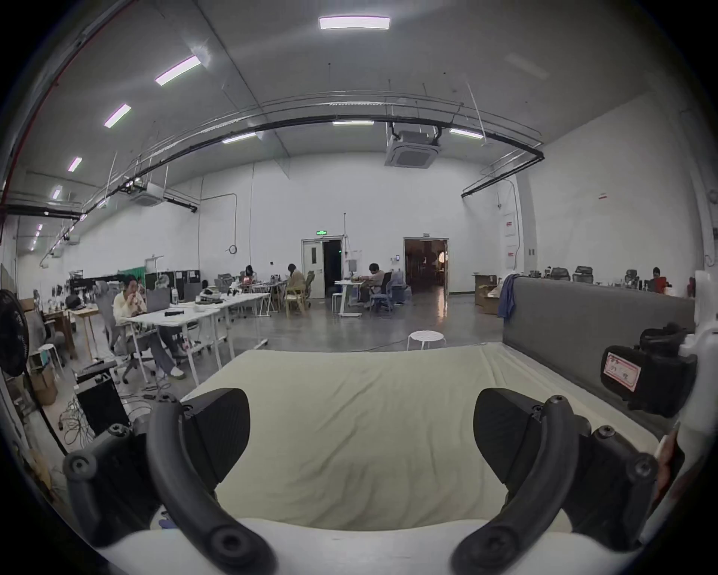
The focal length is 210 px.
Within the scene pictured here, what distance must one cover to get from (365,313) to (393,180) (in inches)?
193.12

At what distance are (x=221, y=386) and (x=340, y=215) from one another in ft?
22.238

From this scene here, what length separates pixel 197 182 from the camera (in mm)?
6583

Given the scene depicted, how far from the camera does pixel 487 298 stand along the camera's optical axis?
427.9cm

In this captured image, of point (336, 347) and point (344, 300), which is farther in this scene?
point (344, 300)

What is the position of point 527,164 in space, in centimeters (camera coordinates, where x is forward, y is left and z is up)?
(362.4, -419.8, 310.4)

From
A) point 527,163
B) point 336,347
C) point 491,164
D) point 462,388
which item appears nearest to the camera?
point 462,388

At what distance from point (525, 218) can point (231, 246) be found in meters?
10.808

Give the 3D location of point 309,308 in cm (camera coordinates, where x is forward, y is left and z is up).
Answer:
(571.8, 138.0, -55.2)

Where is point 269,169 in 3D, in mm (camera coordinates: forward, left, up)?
(6708, 3341, 4432)

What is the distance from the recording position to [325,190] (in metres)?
6.876

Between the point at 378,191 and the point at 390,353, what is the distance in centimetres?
673.7

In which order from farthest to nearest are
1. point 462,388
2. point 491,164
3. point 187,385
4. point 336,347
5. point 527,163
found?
point 491,164, point 527,163, point 336,347, point 187,385, point 462,388

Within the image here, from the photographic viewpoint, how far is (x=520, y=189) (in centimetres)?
575.3

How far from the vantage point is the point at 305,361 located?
1.289 metres

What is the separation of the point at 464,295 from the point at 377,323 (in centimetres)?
473.5

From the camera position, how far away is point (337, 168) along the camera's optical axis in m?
6.802

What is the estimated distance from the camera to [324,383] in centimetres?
102.2

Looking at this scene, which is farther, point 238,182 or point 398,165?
point 238,182

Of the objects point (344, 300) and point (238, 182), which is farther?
point (238, 182)

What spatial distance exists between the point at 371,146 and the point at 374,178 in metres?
1.190

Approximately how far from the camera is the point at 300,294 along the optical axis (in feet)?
16.005

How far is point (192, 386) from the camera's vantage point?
5.087 feet
